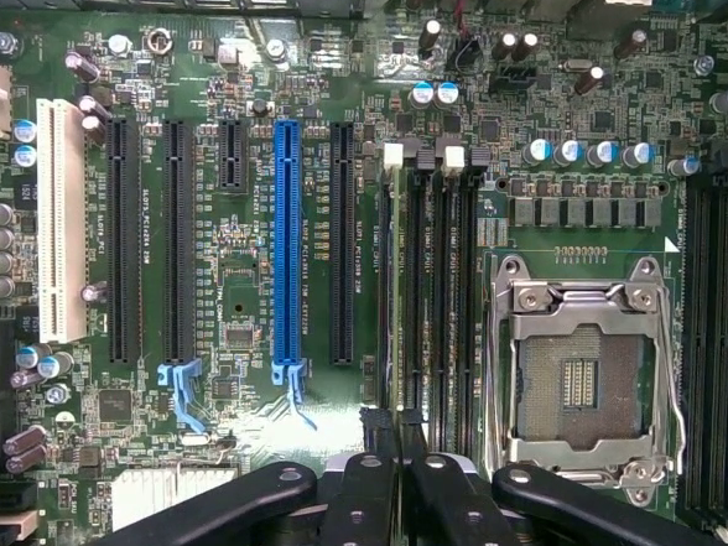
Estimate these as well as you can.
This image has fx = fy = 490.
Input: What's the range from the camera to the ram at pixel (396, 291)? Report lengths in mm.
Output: around 186 mm
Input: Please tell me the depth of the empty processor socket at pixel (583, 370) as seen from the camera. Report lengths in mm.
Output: around 192 mm
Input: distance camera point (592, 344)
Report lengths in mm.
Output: around 192 mm
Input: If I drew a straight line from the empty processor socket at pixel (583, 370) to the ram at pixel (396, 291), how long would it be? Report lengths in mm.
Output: around 82 mm
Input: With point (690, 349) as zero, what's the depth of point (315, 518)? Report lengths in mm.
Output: around -100 mm
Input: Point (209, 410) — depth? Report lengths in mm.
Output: around 190 mm
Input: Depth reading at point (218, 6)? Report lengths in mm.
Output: around 181 mm
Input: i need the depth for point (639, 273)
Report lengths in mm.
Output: around 194 mm
